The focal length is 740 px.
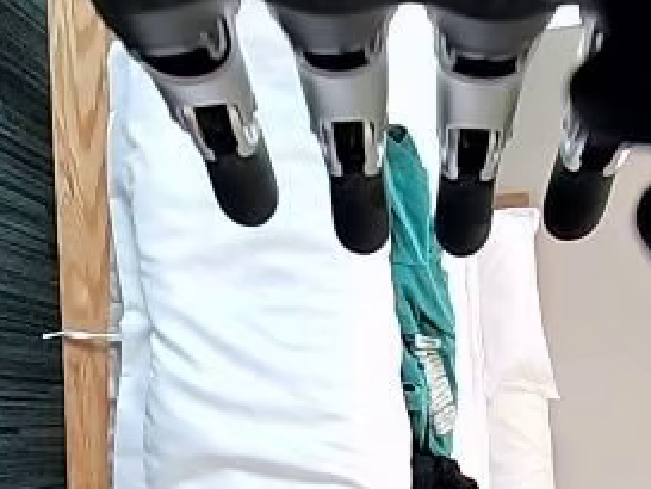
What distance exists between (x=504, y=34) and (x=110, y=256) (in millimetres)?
693

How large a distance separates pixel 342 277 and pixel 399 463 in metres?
0.18

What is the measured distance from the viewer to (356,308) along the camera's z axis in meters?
0.70

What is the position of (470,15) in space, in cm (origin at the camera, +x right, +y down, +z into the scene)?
(1.6, -2.5, 8.8)

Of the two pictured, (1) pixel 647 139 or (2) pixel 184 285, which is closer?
(1) pixel 647 139

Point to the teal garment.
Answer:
(416,299)

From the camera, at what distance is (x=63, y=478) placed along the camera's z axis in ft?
3.70

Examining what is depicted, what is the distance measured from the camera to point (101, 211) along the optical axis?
2.576 feet

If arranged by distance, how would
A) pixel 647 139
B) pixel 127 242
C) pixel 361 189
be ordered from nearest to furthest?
1. pixel 647 139
2. pixel 361 189
3. pixel 127 242

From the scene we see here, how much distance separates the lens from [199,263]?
2.351 feet

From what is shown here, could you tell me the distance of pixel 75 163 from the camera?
0.81m

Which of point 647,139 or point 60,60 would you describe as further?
point 60,60

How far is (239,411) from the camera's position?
67.0 cm

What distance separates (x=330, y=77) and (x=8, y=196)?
109.0cm

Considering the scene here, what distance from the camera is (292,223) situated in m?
0.71

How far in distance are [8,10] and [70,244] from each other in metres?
0.56

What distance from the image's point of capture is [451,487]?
0.80 metres

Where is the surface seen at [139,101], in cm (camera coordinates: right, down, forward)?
(-16.2, -12.2, 76.5)
